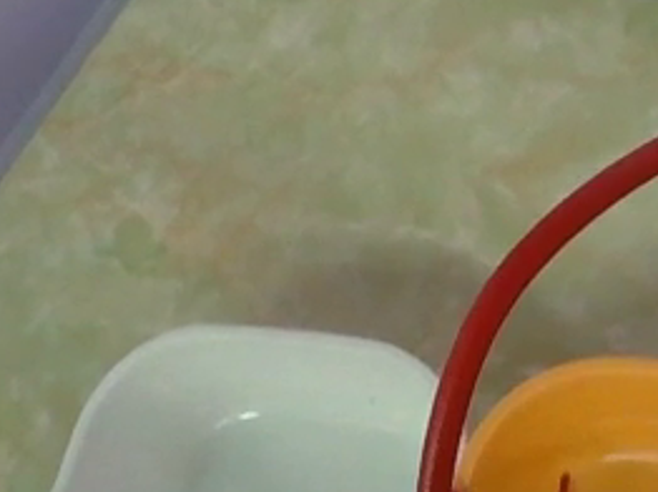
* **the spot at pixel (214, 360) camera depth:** 15.6 in
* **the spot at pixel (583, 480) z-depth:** 13.7 in
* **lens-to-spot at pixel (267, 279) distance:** 18.3 in
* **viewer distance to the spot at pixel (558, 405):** 12.6 in
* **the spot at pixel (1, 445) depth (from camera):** 19.3 in
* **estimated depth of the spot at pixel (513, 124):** 17.5 in
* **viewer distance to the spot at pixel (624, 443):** 13.5 in
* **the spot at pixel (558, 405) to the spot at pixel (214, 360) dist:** 5.6 in
